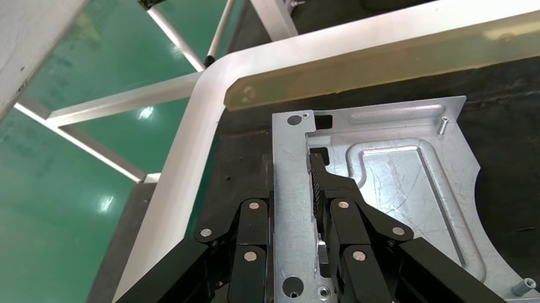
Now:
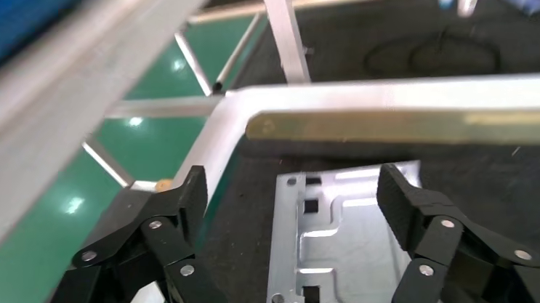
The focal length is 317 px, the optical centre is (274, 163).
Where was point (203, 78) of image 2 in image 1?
[191, 54]
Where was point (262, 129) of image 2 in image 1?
[242, 98]
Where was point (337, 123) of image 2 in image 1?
[327, 73]
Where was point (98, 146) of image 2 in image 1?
[99, 145]
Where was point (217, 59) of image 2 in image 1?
[206, 31]
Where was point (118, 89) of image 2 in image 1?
[7, 84]
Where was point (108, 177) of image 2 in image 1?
[118, 175]
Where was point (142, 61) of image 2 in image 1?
[41, 39]
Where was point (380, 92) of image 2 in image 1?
[375, 26]
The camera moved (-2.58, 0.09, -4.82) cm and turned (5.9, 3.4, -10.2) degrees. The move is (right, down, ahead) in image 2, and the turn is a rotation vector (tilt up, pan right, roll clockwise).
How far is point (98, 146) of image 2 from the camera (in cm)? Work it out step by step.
In image 1: (99, 145)
Lens distortion: small
With the camera's turn undone = (99, 145) rotated by (-5.9, -3.4, 10.2) degrees = (78, 144)
Parallax in x = 78 − 98 = -20 px
Pixels from centre = 78 − 274 = -196 px
Depth = (focal length × move right − pixels from centre × move ahead) ÷ parallax = (317 × (-2.58) − (-196) × (-4.82)) ÷ (-20) = (-817.86 − 944.72) ÷ (-20) = -1762.58 ÷ (-20) = 88.1 cm
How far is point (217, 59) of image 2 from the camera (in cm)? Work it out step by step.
In image 1: (206, 31)
Lens distortion: small
With the camera's turn undone = (206, 31) rotated by (-5.9, -3.4, 10.2) degrees = (210, 55)
Parallax in x = 210 − 217 = -7 px, too small to triangulate
Estimated depth ≈ 136.4 cm
